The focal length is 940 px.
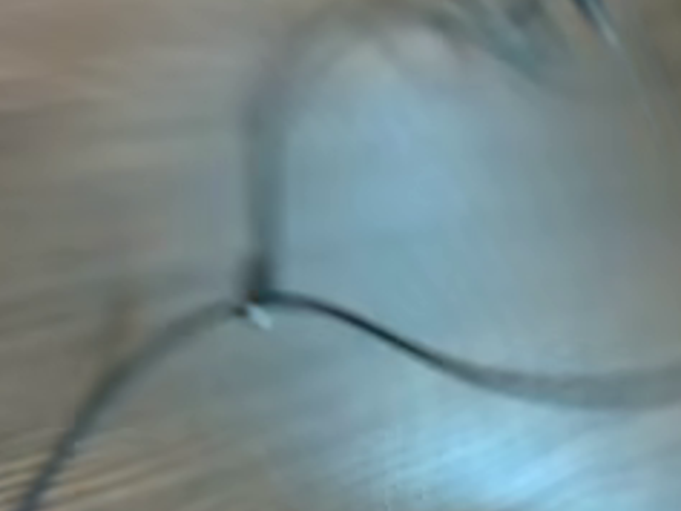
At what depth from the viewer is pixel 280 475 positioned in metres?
0.41

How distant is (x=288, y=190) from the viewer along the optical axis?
406 mm

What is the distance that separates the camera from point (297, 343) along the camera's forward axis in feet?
1.36

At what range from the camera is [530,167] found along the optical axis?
1.587 ft

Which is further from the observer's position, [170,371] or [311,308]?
[311,308]

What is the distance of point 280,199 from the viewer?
1.325 ft

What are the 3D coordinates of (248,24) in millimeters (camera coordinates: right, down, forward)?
(-36, -93, 389)

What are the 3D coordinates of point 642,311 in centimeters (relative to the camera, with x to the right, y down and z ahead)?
(18.3, 3.4, 54.8)

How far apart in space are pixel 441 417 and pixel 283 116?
17.0cm

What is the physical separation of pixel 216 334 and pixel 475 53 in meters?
0.19

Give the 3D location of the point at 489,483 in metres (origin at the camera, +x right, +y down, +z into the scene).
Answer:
(0.080, 0.122, 0.488)

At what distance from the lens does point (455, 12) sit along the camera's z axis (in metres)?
0.45

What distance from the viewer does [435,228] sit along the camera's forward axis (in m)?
0.45

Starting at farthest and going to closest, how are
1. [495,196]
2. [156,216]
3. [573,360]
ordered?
[573,360] > [495,196] > [156,216]

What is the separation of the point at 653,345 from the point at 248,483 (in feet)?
0.92

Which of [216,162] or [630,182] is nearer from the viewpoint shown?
[216,162]

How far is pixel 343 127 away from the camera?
1.372ft

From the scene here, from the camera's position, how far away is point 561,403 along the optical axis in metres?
0.52

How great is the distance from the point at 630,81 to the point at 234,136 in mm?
251

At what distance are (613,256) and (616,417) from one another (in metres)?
0.10

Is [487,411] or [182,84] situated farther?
[487,411]

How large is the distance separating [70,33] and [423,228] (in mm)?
180

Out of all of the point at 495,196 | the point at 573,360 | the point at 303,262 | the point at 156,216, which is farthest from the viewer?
the point at 573,360
